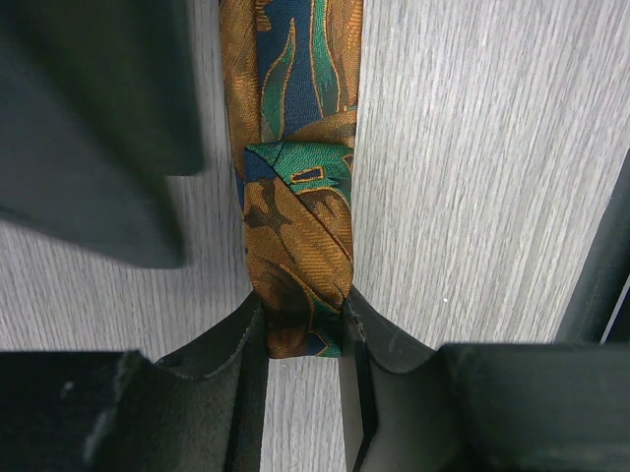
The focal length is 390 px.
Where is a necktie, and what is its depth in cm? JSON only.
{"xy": [289, 51], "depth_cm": 11.0}
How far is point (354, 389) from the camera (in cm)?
8.2
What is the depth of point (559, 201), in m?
0.150
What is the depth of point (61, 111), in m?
0.047
